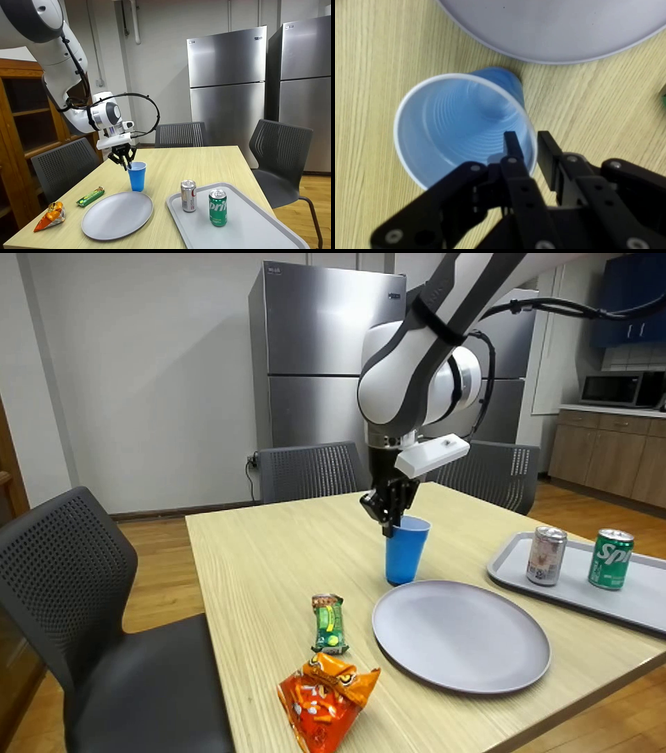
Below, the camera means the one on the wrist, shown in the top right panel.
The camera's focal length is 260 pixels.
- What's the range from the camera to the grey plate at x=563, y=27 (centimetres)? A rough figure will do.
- 24 centimetres.
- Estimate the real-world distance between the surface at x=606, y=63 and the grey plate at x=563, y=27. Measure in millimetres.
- 54 millimetres.
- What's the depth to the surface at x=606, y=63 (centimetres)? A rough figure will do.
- 25 centimetres.
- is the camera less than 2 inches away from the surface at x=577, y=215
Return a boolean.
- False
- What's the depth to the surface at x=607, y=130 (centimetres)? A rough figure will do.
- 28 centimetres.
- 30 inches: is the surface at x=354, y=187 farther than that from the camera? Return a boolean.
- False
